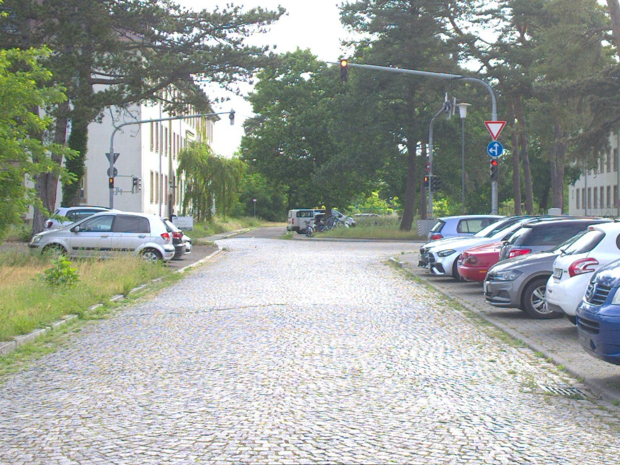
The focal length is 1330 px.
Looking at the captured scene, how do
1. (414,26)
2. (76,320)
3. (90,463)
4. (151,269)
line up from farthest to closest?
(414,26), (151,269), (76,320), (90,463)

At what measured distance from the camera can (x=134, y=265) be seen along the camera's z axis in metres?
29.0

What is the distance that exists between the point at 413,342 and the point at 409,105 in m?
63.4

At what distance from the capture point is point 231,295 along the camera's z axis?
2399cm

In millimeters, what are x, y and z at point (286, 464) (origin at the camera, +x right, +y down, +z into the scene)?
(-147, 1419, 8177)

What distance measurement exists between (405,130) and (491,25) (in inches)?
352

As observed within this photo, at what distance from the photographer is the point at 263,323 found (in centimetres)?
1774

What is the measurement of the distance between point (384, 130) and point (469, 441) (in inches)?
2632

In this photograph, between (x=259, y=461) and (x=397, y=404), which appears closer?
(x=259, y=461)

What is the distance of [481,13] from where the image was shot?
74094 mm

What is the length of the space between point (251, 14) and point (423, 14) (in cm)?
2578

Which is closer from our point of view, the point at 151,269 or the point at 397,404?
the point at 397,404

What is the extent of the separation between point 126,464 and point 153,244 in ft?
87.2

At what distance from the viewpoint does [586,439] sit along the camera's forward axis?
31.4 ft

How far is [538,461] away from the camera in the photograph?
8.50 meters

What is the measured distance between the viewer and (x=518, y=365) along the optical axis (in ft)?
45.6

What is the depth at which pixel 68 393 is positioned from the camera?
11.6 meters

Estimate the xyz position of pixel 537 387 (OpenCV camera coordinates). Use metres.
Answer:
(2.12, 1.43, 12.32)

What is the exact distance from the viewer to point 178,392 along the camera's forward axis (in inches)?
445

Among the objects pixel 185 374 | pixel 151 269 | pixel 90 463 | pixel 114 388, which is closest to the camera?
pixel 90 463

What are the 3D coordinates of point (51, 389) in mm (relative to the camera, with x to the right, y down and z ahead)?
(-2303, 1388, 11853)

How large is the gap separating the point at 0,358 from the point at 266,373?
10.6 feet

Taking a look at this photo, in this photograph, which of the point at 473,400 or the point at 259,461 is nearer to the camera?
the point at 259,461
